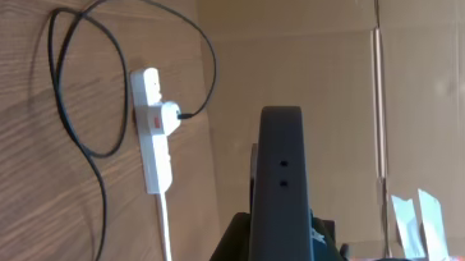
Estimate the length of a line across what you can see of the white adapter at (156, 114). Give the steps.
True size ≈ 20.7 cm
Edge pixels: (150, 68), (168, 188)
Size in the image = √((168 - 150)² + (188 - 68)²) = 121 px
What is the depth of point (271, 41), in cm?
102.3
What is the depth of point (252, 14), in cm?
101.9
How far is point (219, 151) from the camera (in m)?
1.07
